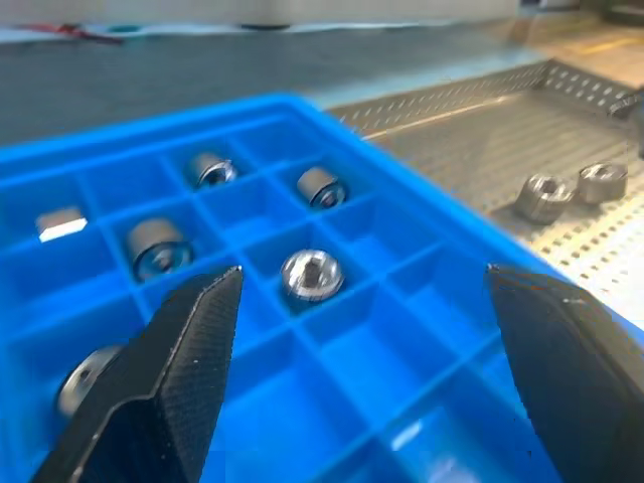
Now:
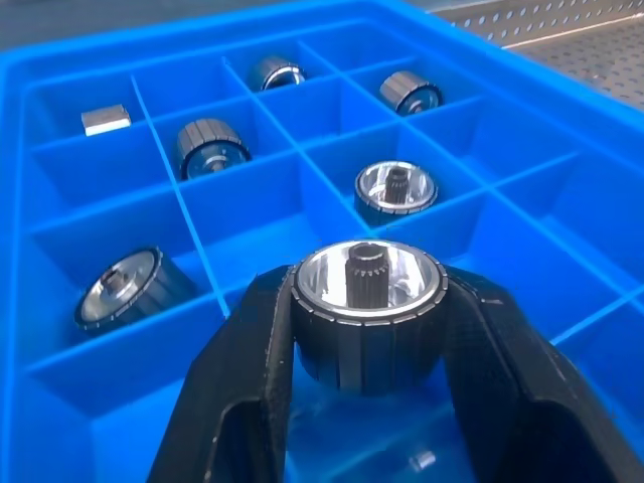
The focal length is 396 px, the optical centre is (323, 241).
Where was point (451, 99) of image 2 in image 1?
[353, 192]
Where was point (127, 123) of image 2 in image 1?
[81, 223]
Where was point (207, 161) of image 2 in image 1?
[156, 258]
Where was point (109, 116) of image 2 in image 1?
[64, 218]
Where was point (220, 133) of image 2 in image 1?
[166, 235]
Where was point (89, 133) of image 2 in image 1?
[46, 237]
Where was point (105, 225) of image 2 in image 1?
[73, 329]
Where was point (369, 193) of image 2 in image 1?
[290, 283]
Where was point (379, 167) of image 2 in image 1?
[298, 259]
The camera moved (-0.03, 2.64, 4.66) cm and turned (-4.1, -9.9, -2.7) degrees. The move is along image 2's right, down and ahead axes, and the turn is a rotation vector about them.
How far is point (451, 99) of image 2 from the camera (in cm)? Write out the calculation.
In image 1: (353, 192)
Lens distortion: small
With the camera's turn undone = (353, 192) rotated by (4.1, 9.9, 2.7) degrees = (427, 164)
Parallax in y = 164 − 99 = 65 px
Pixels from centre = 164 − 241 = -77 px
Depth = (focal length × move down − pixels from centre × move ahead) / parallax = (396 × 2.64 − (-77) × 4.66) / 65 = (1045.44 − (-358.82)) / 65 = 1404.26 / 65 = 21.6 cm
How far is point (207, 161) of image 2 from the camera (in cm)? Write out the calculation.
In image 1: (156, 258)
Lens distortion: small
With the camera's turn undone = (156, 258) rotated by (4.1, 9.9, 2.7) degrees = (232, 224)
Parallax in y = 224 − 161 = 63 px
Pixels from centre = 224 − 241 = -17 px
Depth = (focal length × move down − pixels from centre × move ahead) / parallax = (396 × 2.64 − (-17) × 4.66) / 63 = (1045.44 − (-79.22)) / 63 = 1124.66 / 63 = 17.9 cm
